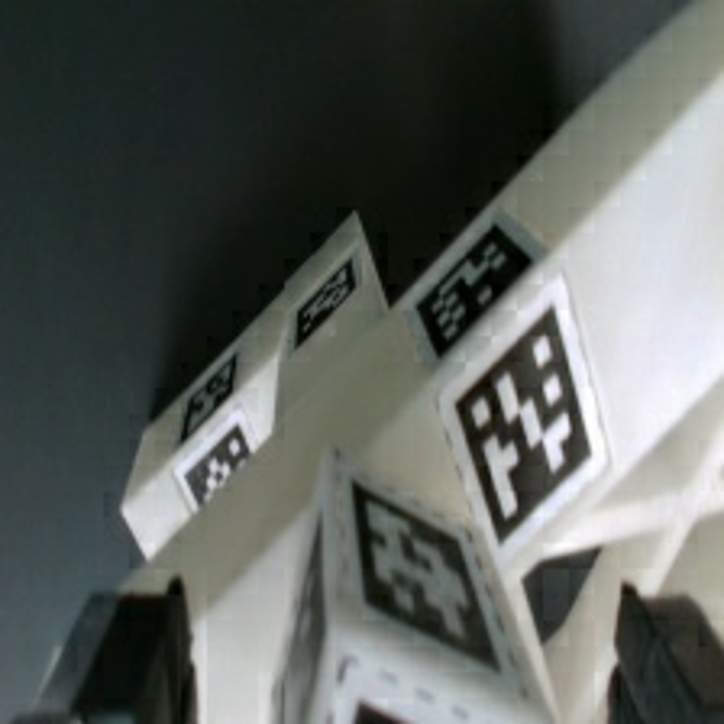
The spot at (415, 198) sits 0.186 meters from the camera.
Along the camera's viewing axis, the spot at (143, 447) is 0.182 meters out.
Between the spot at (11, 253) and the spot at (88, 580), the greater distance from the camera belongs to the spot at (88, 580).
The 3D distance between the spot at (130, 457) and the spot at (143, 447) comes to 0.014 meters.
In terms of distance to the camera, between the spot at (143, 127) and the spot at (418, 363) the larger belongs to the spot at (143, 127).
